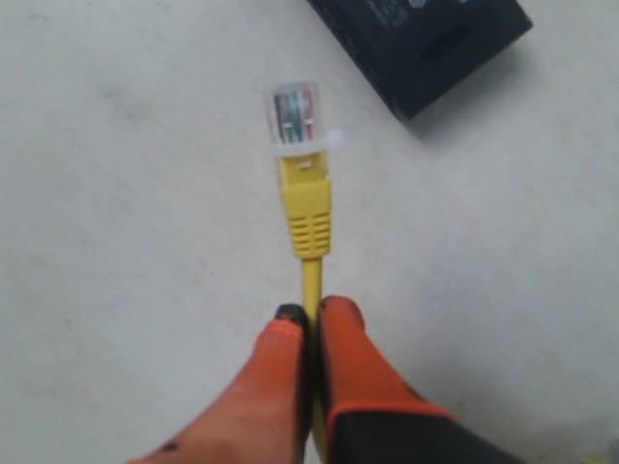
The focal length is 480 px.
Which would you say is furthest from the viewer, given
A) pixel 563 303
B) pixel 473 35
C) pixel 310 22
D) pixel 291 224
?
pixel 563 303

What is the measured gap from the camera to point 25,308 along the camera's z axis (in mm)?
207

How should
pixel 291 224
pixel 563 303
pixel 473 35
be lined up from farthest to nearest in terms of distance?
1. pixel 563 303
2. pixel 473 35
3. pixel 291 224

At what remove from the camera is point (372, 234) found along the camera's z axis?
0.657 feet

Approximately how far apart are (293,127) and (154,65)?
10.9 cm

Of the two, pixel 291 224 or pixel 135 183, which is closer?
pixel 291 224

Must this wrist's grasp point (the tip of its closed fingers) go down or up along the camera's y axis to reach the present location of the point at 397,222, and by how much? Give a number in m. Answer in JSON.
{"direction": "up", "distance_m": 0.029}

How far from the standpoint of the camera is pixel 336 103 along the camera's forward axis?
19.0 cm

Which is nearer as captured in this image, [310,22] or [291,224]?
[291,224]

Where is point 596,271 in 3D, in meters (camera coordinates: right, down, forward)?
(0.122, 0.025, 0.204)

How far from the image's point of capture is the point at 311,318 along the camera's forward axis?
108 mm

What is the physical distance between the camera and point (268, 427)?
0.221 ft

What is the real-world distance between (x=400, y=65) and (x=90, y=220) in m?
0.138

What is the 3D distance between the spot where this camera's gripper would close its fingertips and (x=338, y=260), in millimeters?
84

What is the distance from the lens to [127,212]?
0.651 feet

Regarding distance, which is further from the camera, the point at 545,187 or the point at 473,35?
the point at 545,187

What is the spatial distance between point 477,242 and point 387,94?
0.252 ft

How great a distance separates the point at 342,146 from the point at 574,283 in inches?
4.54

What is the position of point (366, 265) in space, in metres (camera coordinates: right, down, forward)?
(0.025, 0.023, 0.203)

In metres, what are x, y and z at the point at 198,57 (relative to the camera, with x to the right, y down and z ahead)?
(-0.043, -0.060, 0.186)

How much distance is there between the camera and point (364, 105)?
0.190 meters

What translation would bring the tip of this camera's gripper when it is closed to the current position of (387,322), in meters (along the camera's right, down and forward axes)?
(0.033, 0.015, 0.088)

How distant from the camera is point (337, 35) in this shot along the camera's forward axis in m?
0.171

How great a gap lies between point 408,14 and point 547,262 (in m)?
0.118

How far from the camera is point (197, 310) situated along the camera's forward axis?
0.207 meters

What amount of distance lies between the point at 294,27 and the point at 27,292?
157 mm

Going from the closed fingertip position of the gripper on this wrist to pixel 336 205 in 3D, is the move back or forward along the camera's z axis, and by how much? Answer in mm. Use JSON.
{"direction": "forward", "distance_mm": 78}
